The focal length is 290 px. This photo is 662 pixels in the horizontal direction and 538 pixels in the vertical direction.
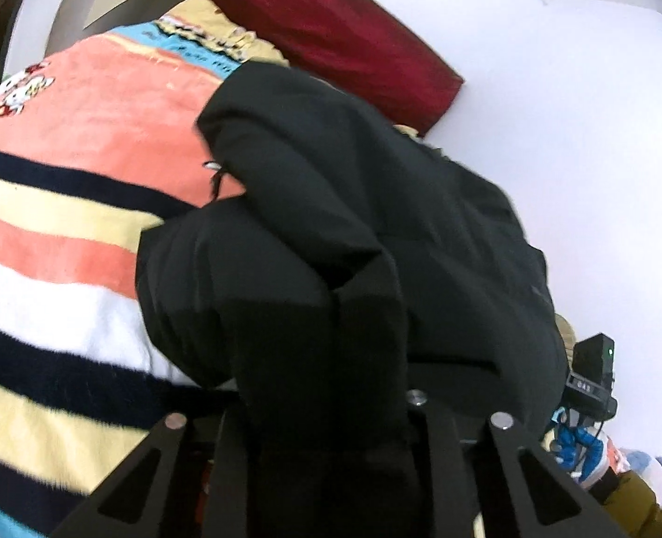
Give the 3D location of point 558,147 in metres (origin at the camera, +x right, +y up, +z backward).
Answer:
(0.938, 0.506, -0.827)

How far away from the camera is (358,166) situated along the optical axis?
11.6cm

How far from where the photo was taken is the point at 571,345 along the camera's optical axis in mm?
660

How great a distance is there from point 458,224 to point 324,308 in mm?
78

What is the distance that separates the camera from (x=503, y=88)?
1.102 meters

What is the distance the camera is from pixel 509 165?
104.0cm

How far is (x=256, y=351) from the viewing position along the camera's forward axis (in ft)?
0.253

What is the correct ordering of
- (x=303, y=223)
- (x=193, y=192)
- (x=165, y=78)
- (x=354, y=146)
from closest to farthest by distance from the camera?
1. (x=303, y=223)
2. (x=354, y=146)
3. (x=193, y=192)
4. (x=165, y=78)

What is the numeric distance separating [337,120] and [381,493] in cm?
15.0

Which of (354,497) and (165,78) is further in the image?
(165,78)

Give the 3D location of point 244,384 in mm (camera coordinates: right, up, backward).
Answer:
(-25, -33, -75)

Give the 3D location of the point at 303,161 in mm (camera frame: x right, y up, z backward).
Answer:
(-11, 42, -107)

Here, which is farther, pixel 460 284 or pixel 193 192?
pixel 193 192

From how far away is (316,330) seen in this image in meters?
0.077

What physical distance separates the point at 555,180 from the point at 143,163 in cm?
125.8

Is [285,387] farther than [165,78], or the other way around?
[165,78]

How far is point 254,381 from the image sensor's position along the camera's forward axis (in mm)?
75

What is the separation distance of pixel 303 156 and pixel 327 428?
0.099m

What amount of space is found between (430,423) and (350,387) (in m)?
0.027

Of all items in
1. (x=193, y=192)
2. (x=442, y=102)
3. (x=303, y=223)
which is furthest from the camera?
(x=442, y=102)

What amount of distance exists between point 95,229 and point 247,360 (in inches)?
7.18

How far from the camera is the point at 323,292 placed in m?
0.081

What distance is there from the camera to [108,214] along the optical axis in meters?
0.173
